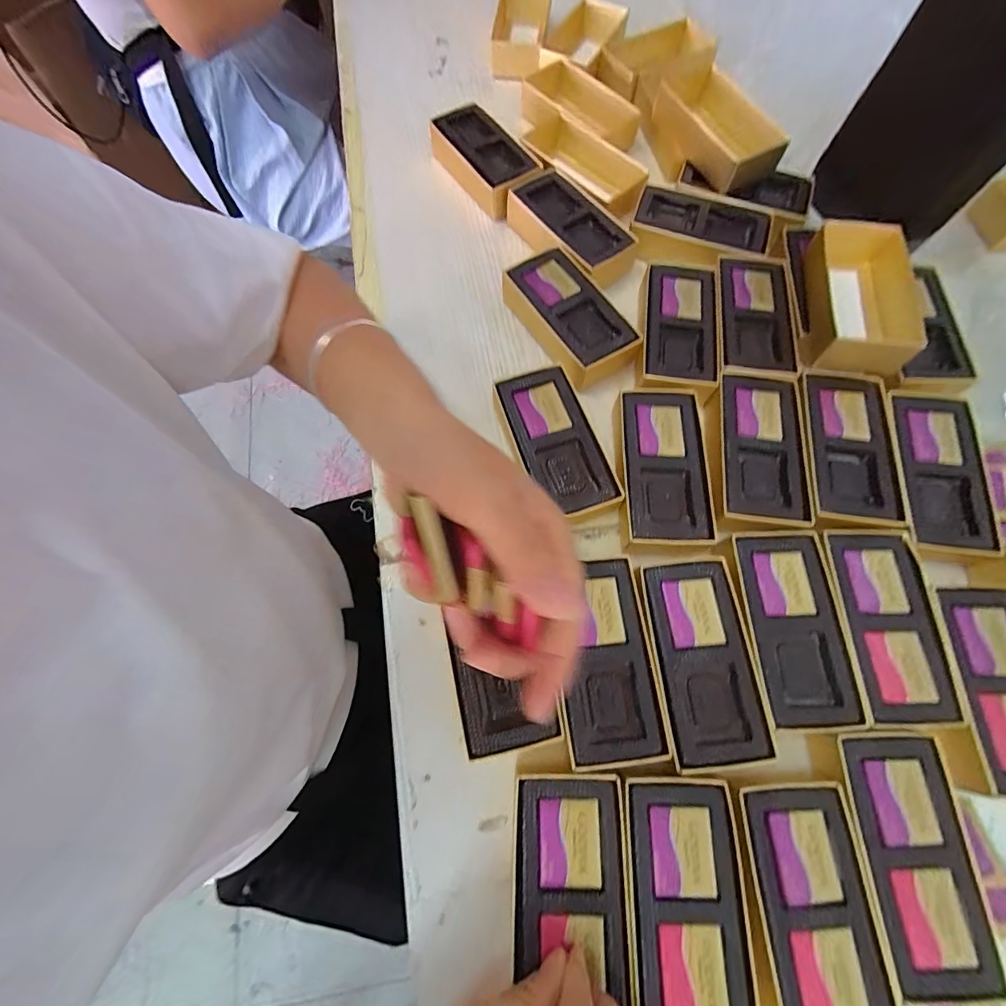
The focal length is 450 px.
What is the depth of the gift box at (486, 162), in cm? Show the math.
Opposite edges: (435, 116), (511, 186)
Physical size ≈ 9.8 cm
Size in pixels = √((511 - 435)² + (186 - 116)²) = 103 px
Depth = focal length × physical size / size in pixels = 450 × 9.8 / 103 = 42.8 cm
